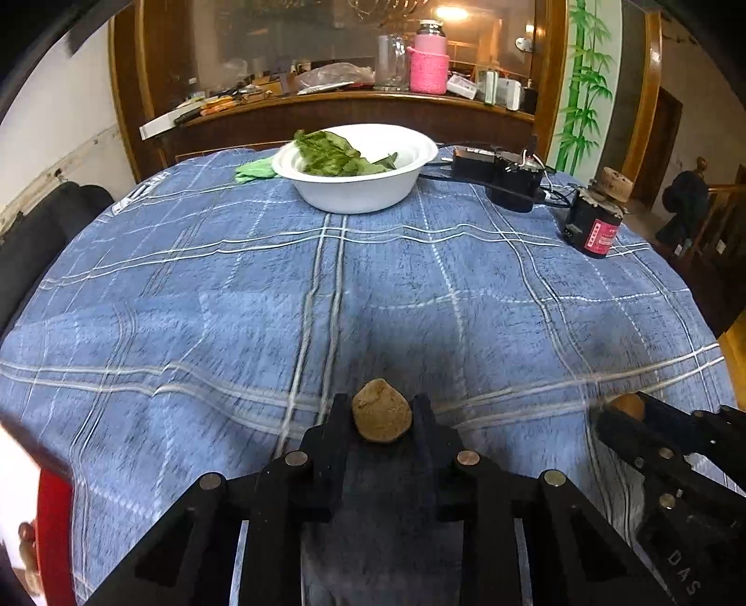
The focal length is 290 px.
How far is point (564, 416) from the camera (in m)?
0.121
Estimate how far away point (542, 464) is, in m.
0.107
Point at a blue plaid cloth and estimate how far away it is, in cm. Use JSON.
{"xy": [200, 325], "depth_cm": 15.7}
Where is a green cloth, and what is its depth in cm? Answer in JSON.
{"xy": [260, 169], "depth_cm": 30.8}
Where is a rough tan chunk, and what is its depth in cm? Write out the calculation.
Pixel: (382, 413)
Endpoints: (358, 392), (401, 435)
Span in the image = √((401 − 358)² + (435 − 392)²) = 61 px
Physical span ≈ 2.5 cm
Depth = focal length × physical span ÷ span in the image = 290 × 2.5 ÷ 61 = 11.9 cm
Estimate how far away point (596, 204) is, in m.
0.184
